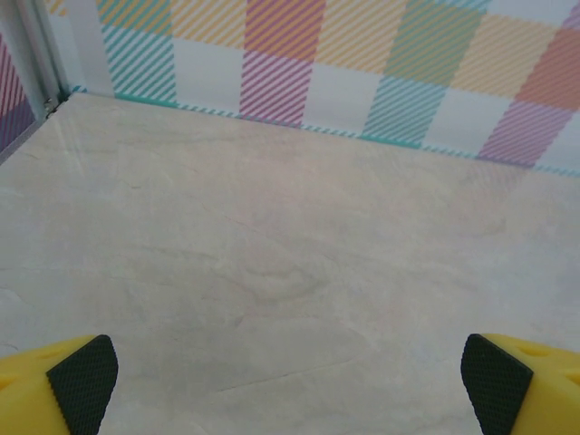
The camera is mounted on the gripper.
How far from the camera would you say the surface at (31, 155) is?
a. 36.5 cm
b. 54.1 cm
a
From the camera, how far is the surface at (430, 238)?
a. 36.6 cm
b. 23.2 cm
a
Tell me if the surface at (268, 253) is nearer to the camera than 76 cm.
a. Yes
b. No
a
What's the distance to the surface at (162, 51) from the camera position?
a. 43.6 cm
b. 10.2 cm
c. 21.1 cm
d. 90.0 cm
a
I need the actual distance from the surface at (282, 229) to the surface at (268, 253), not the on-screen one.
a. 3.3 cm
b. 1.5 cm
a
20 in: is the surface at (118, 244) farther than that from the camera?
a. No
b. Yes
a
